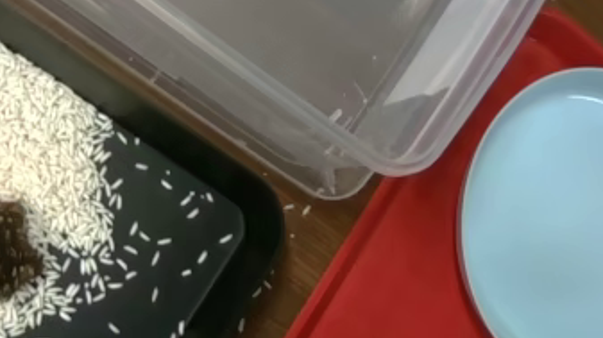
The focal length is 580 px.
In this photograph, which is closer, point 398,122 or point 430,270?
point 398,122

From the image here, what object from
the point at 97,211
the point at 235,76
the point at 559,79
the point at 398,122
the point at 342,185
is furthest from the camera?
the point at 559,79

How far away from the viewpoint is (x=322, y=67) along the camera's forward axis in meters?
0.31

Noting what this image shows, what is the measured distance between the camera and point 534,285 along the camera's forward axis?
1.088 feet

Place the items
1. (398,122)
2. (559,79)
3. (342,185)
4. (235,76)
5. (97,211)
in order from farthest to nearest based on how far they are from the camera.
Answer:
1. (559,79)
2. (342,185)
3. (97,211)
4. (398,122)
5. (235,76)

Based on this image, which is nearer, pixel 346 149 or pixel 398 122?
pixel 346 149

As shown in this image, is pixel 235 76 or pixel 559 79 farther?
pixel 559 79

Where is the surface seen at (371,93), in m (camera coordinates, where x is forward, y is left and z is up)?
(0.315, -0.038, 0.040)

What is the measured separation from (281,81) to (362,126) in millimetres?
48

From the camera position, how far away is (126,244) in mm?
275

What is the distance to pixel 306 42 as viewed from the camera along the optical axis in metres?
0.31

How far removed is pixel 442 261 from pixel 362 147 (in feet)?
0.47

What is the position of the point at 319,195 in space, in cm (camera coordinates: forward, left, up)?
(30.5, -0.9, -1.4)

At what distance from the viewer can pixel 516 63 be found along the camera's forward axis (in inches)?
13.56

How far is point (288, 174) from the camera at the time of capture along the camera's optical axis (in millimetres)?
299

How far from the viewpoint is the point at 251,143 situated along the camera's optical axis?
11.58 inches

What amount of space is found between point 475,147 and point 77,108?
213mm

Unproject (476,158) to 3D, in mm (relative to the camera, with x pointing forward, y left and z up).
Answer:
(324, -98, 6)

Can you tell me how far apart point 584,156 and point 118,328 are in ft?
0.92

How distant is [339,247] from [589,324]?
0.535 feet

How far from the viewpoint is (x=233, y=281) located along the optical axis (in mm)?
285

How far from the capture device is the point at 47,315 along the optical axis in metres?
0.26
